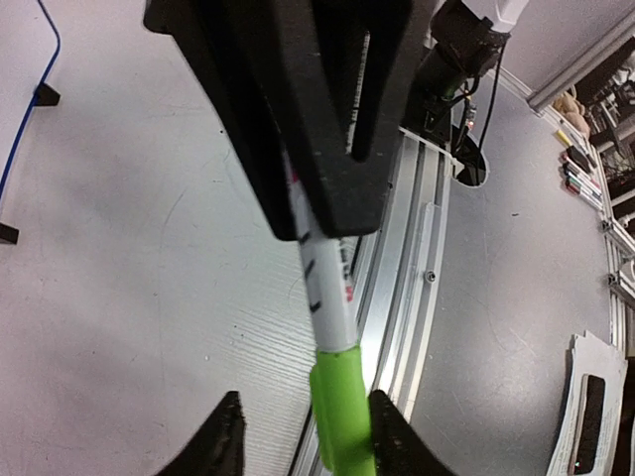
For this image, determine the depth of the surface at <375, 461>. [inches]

2.9 inches

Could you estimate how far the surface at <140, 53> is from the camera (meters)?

0.330 meters

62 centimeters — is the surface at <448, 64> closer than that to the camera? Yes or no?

yes

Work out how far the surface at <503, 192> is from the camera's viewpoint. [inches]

16.7 inches

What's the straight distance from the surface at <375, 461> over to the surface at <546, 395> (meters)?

0.418 meters

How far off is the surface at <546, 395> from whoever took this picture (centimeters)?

33.0 centimeters

